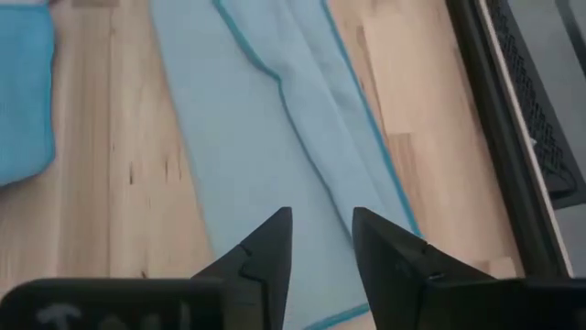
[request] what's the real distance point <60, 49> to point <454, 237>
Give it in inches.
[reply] 14.3 inches.
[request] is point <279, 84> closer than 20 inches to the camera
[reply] Yes.
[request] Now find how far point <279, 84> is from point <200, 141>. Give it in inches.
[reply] 3.3 inches.
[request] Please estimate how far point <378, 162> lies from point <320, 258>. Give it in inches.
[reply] 3.7 inches.
